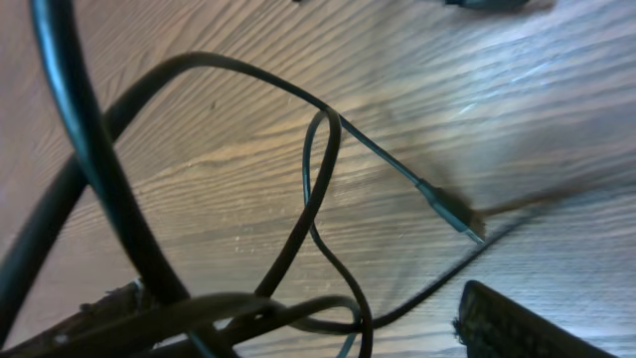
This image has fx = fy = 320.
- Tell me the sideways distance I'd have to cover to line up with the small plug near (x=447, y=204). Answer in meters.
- About 0.080 m to the right.
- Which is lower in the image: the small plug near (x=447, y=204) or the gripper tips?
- The gripper tips are lower in the image.
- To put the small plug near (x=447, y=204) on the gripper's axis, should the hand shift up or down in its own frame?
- Move down.
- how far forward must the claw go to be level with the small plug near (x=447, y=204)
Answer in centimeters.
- Around 9.9 cm to go.
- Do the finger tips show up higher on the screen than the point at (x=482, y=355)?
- Yes.
